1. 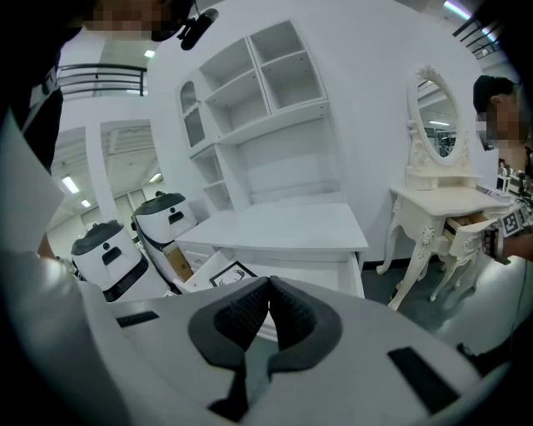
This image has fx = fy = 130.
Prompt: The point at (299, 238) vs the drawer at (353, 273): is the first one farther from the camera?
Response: Yes

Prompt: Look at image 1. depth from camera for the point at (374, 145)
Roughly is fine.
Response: Approximately 61 centimeters

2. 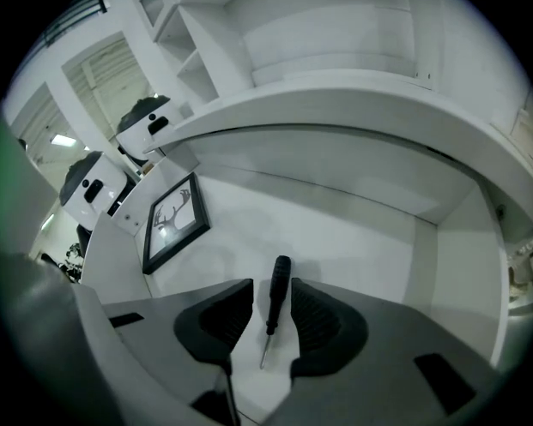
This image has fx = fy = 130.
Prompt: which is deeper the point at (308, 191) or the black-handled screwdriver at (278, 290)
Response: The point at (308, 191)

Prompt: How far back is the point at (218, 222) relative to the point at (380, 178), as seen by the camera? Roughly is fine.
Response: Approximately 9 centimeters

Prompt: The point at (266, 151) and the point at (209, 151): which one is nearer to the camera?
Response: The point at (266, 151)

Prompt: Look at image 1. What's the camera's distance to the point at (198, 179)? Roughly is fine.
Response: Approximately 94 centimeters

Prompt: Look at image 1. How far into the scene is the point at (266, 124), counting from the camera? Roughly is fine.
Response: Approximately 65 centimeters

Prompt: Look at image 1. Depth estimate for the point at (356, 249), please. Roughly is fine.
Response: Approximately 31 centimeters

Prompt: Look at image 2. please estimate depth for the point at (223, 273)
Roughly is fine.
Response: Approximately 14 centimeters

